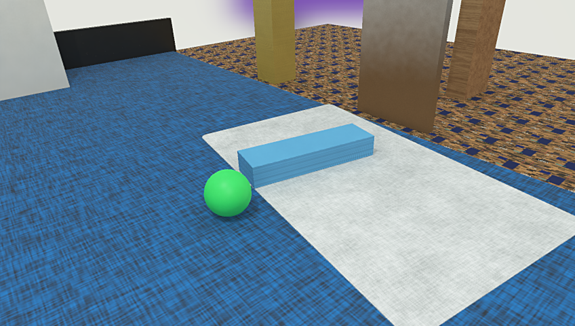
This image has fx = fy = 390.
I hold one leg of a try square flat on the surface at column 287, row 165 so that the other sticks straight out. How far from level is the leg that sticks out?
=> 0°.
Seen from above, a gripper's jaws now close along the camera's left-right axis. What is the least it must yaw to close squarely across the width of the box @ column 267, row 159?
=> 64°.
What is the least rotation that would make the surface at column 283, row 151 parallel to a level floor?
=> 0°.
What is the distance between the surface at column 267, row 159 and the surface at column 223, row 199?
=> 129 mm.
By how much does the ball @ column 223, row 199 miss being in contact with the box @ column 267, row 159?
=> 34 mm.
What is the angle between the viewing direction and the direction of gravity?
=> 62°.
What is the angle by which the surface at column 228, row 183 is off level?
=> 37°.
